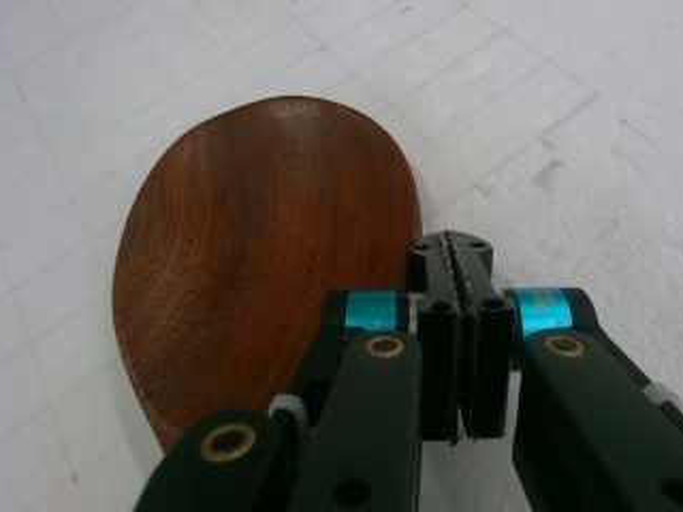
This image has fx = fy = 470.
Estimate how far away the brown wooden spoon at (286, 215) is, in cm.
9.9
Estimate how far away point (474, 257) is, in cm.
8.5
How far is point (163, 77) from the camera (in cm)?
16.1
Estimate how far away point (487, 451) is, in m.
0.10
